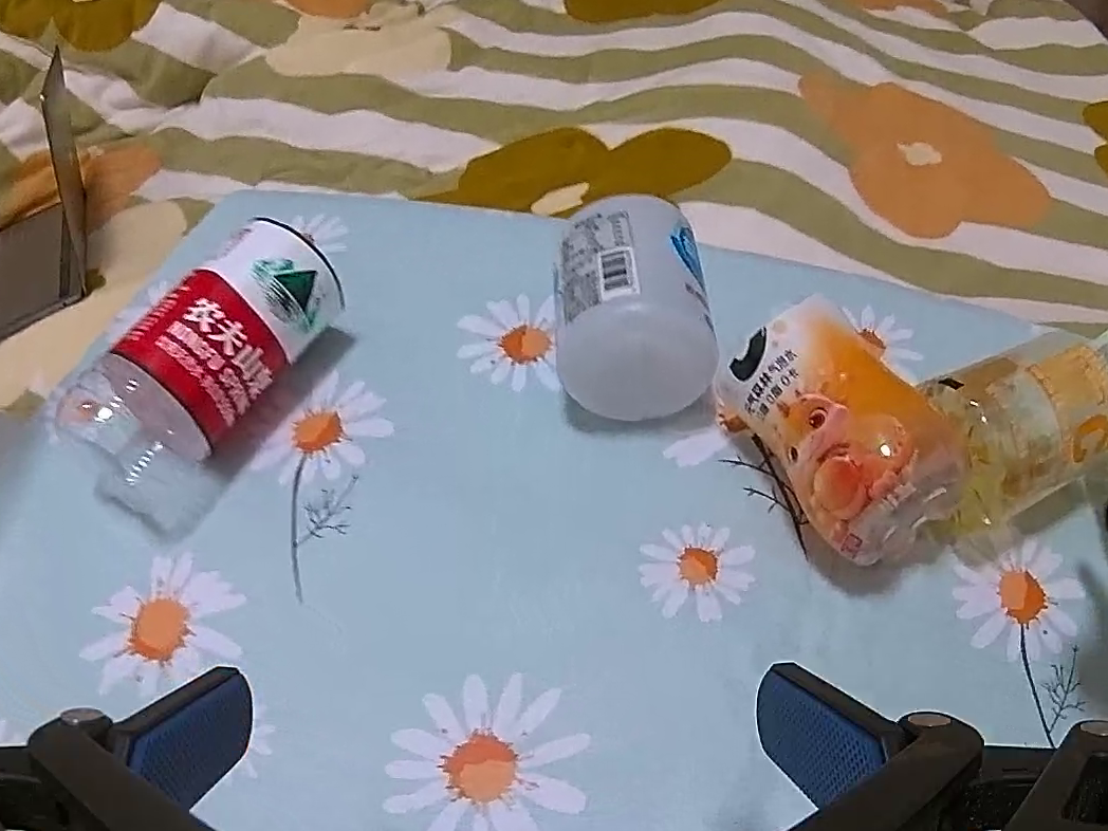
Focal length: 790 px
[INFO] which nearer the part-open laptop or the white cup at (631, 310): white cup
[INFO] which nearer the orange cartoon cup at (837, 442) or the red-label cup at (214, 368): orange cartoon cup
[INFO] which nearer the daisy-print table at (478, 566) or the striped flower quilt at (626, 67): daisy-print table
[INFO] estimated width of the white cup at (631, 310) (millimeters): 57
